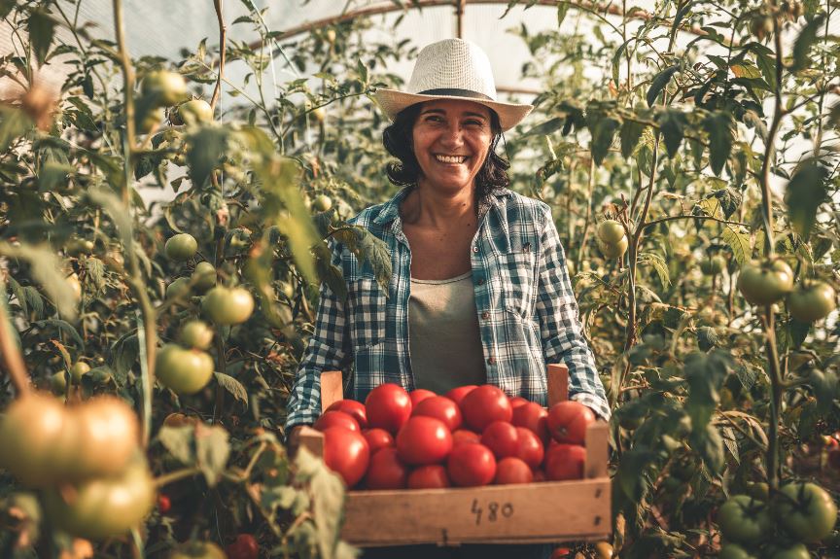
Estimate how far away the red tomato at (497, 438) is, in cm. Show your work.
Opposite edges: (499, 421), (499, 459)
Actual span ≈ 7.7 cm
Span in the image = 459 − 421 = 38 px
Focal length ≈ 620 px
Distance = focal length × actual span / span in the image = 620 × 7.7 / 38 = 125.6 cm
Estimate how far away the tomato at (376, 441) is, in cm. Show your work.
Opposite edges: (368, 445), (392, 436)
Actual span ≈ 5.6 cm
Span in the image = √((392 − 368)² + (445 − 436)²) = 26 px
Distance = focal length × actual span / span in the image = 620 × 5.6 / 26 = 133.5 cm
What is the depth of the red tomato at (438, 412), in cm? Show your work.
Opposite edges: (414, 406), (461, 424)
Actual span ≈ 11.1 cm
Span in the image = √((461 − 414)² + (424 − 406)²) = 50 px
Distance = focal length × actual span / span in the image = 620 × 11.1 / 50 = 137.6 cm
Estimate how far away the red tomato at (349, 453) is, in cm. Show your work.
Opposite edges: (347, 428), (347, 487)
Actual span ≈ 11.6 cm
Span in the image = 487 − 428 = 59 px
Distance = focal length × actual span / span in the image = 620 × 11.6 / 59 = 121.9 cm
